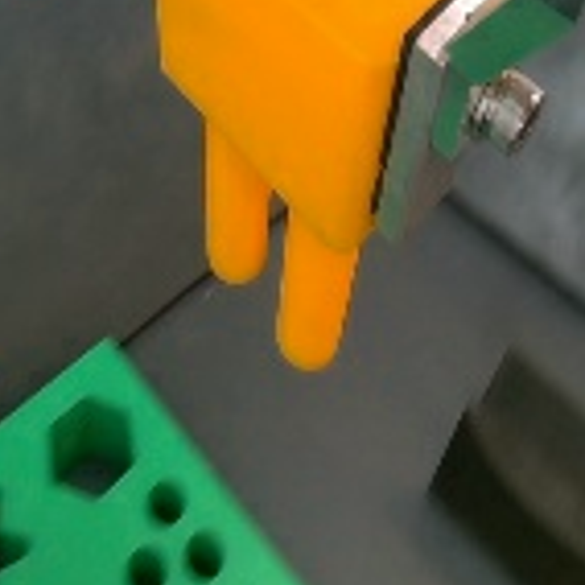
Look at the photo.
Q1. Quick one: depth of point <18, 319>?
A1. Around 42.2 cm.

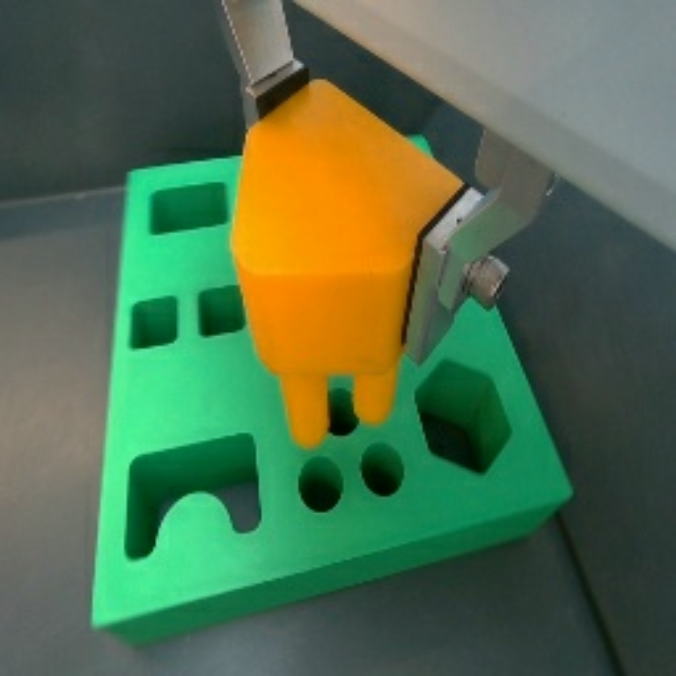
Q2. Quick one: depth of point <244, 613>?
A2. Around 21.4 cm.

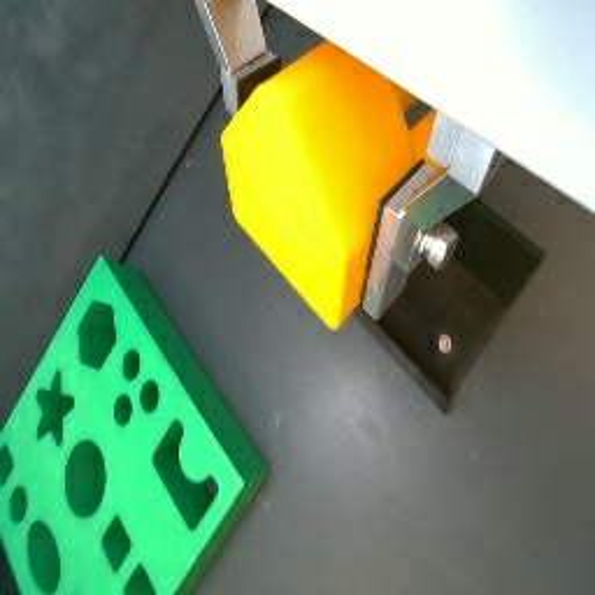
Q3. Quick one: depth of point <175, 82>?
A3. Around 38.1 cm.

